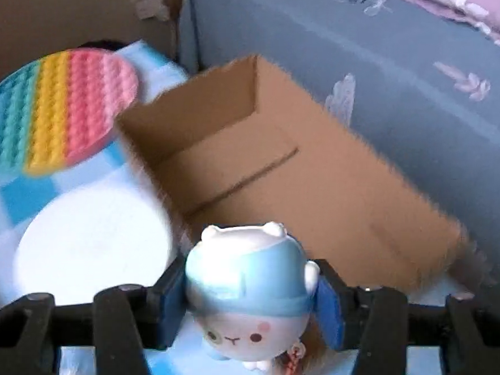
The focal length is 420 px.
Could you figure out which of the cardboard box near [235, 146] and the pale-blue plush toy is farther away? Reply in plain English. Comparing the pale-blue plush toy and the cardboard box near [235, 146], the more distant object is the cardboard box.
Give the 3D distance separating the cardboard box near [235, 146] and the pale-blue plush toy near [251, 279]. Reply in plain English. The 3D distance between the cardboard box near [235, 146] and the pale-blue plush toy near [251, 279] comes to 9.8 inches.
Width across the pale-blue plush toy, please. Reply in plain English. The span of the pale-blue plush toy from edge to edge is 1.5 inches.
